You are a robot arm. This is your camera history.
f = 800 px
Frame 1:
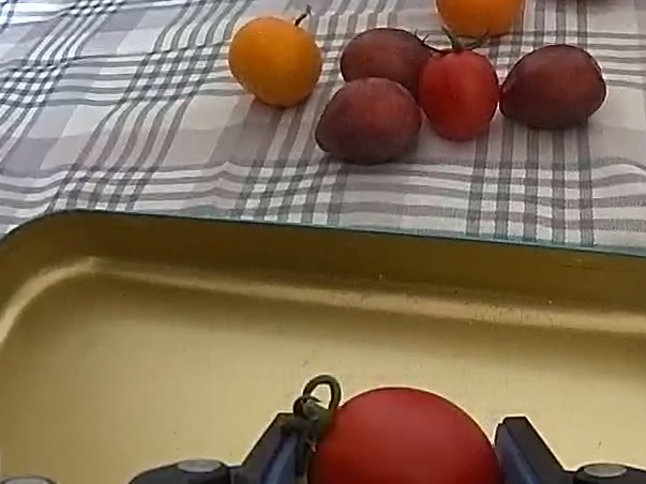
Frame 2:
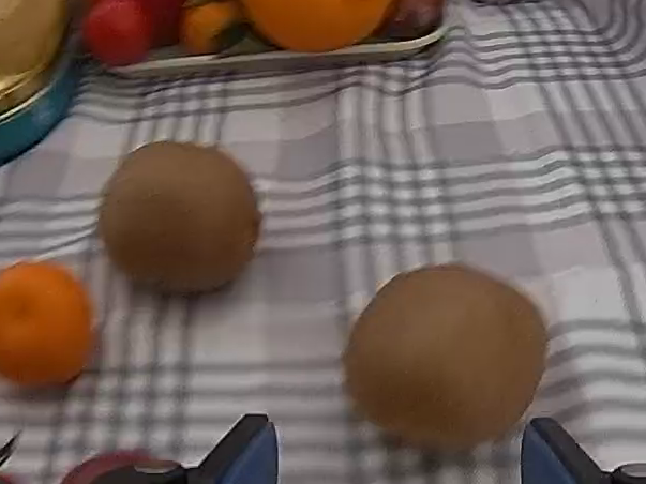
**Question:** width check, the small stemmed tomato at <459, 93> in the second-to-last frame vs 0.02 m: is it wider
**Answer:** yes

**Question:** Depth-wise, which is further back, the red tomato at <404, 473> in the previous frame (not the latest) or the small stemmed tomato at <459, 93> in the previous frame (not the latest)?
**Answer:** the small stemmed tomato

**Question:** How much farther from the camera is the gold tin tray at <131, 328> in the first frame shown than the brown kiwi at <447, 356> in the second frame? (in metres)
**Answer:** 0.102 m

